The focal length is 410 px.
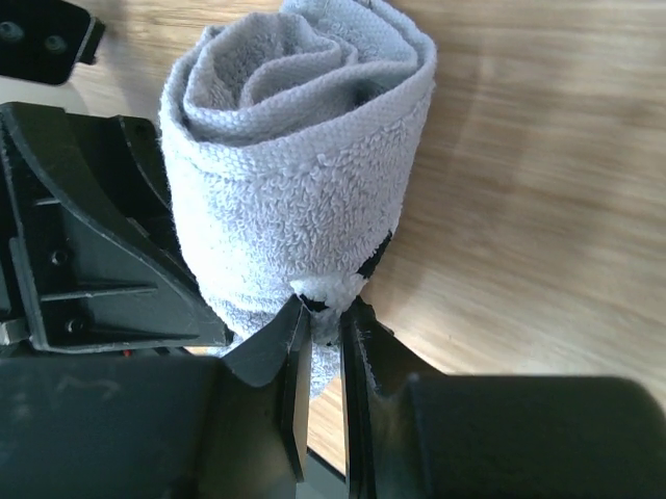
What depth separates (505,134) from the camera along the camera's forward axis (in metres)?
0.107

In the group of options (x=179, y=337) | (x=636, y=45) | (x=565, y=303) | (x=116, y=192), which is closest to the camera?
(x=636, y=45)

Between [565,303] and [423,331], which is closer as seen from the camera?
[565,303]

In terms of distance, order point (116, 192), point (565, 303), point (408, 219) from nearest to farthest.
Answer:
point (565, 303) < point (408, 219) < point (116, 192)

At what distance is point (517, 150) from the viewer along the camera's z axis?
0.350 ft

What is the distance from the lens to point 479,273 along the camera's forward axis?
5.11 inches

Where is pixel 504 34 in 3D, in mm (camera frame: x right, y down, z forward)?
(41, -52, 98)

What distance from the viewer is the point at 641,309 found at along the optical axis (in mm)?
103

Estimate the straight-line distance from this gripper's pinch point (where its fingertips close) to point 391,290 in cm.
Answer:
2.6

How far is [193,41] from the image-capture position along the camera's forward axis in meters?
0.172

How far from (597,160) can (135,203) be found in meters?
0.185

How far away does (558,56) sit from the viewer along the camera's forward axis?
0.304 ft

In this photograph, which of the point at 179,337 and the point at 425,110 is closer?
the point at 425,110

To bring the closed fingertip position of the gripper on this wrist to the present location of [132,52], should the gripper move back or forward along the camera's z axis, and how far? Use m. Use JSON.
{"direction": "forward", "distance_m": 0.055}

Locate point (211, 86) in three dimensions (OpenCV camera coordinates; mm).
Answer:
(-30, -40, 99)

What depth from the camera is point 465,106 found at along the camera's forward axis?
11.1cm

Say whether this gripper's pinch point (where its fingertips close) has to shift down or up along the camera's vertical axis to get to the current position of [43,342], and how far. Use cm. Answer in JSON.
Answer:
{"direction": "down", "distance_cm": 2.0}

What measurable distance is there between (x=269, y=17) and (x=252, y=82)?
0.91 inches

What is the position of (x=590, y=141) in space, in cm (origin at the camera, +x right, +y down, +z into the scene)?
(6.1, -2.5, 9.5)

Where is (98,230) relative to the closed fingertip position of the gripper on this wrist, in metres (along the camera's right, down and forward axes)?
(-0.088, -0.025, 0.006)

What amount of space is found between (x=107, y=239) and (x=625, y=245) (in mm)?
169

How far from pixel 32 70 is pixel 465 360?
227 mm

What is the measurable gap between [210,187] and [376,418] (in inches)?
2.63

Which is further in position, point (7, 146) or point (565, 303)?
point (7, 146)

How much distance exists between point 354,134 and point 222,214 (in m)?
0.038

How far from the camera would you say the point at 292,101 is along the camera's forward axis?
8.9cm

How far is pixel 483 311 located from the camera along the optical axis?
0.135 metres
